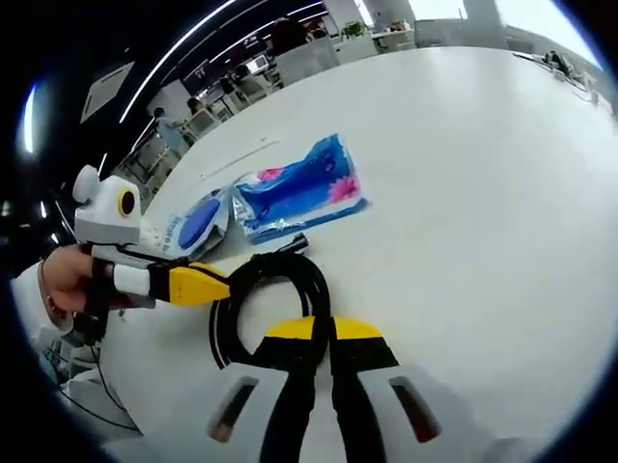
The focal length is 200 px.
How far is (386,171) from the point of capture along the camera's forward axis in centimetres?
18.6

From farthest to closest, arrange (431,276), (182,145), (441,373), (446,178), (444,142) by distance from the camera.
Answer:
(182,145)
(444,142)
(446,178)
(431,276)
(441,373)

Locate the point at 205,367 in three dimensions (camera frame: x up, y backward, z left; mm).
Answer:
(-135, -134, 109)

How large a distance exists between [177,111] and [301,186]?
5.753 m

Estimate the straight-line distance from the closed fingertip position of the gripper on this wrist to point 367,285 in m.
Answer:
0.026

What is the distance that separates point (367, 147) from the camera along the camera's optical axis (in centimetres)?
22.2

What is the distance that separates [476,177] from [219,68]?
3689 millimetres

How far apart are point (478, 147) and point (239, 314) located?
28.5cm

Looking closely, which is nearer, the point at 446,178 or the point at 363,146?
the point at 446,178

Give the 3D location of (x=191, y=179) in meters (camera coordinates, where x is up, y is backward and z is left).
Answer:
(0.125, -0.476, 0.356)

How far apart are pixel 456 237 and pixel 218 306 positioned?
196 millimetres

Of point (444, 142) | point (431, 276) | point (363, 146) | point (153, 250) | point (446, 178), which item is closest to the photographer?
point (431, 276)

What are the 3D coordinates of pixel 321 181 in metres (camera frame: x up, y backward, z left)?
(0.043, -0.202, -0.001)

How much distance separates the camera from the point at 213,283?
5.32 inches

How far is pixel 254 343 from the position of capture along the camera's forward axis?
135 millimetres

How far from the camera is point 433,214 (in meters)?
0.139

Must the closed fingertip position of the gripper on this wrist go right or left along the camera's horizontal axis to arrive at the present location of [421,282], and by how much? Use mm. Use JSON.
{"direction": "right", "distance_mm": 54}

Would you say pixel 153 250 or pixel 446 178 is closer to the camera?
pixel 446 178

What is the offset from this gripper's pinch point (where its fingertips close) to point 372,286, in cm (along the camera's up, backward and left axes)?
(1.4, -0.1, -2.4)

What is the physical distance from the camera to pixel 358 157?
21.5 cm

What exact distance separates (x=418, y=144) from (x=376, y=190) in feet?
0.266

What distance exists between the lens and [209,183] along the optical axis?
37.7cm

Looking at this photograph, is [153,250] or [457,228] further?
[153,250]

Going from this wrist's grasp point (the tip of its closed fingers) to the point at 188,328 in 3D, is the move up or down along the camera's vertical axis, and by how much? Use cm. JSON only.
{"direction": "down", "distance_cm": 6.0}

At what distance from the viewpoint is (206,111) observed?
85.60 inches

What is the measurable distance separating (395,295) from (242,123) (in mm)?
686

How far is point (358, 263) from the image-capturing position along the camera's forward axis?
143 mm
